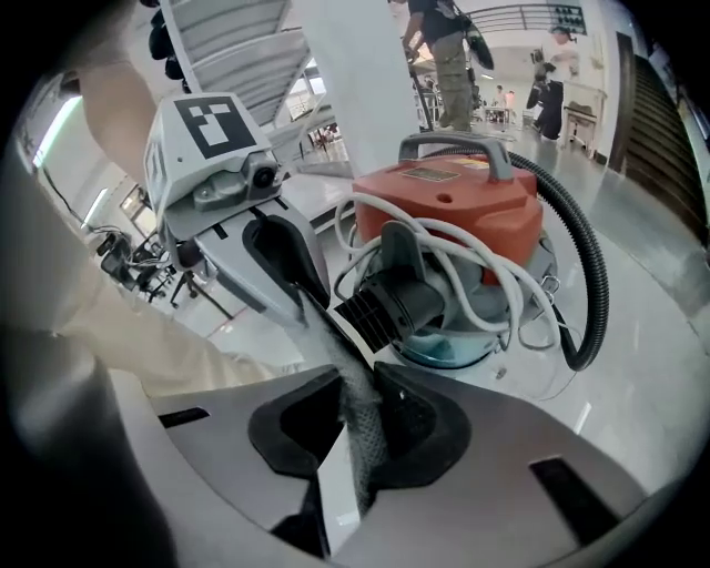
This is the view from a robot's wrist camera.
Query: Which lies at the greater depth: the surface at (305, 306) or the surface at (310, 252)? Reply in plain English.
Result: Looks like the surface at (310, 252).
Query: Depth estimate for the surface at (313, 342), please. Measure in centimetres. Reply in plain English.
Result: Roughly 11.6 cm.
Query: camera to the surface at (384, 144) distance pls
Measure in centimetres. Reply in plain English.
Result: Its depth is about 52.8 cm.
Query: Could you estimate how far the surface at (260, 209) is from the camera, in centimetres? Reply in plain English.
Result: It's roughly 12.2 cm from the lens.
Query: Find the distance between the surface at (397, 141) and the camera. Measure in centimetres. Reply in plain English.
Result: About 52.9 cm from the camera.
Query: What is the depth value of the surface at (318, 346), in centimetres? Reply in plain English.
Result: 11.5 cm or so.
